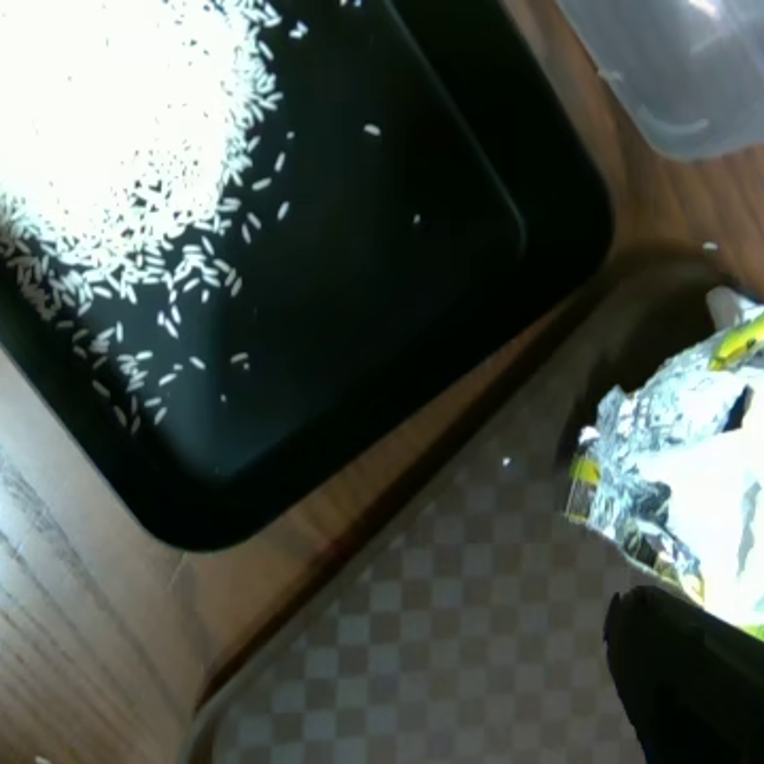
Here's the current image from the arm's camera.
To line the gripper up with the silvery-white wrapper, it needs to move 156 mm to the right.
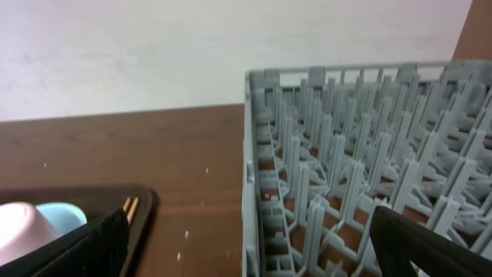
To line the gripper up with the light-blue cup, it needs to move 199 mm to the left.
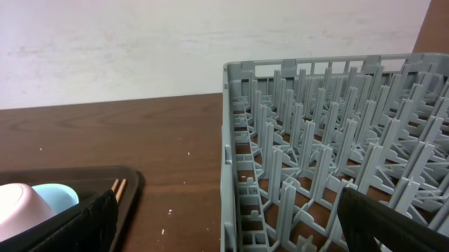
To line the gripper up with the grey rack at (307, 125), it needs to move 110 mm to the right.
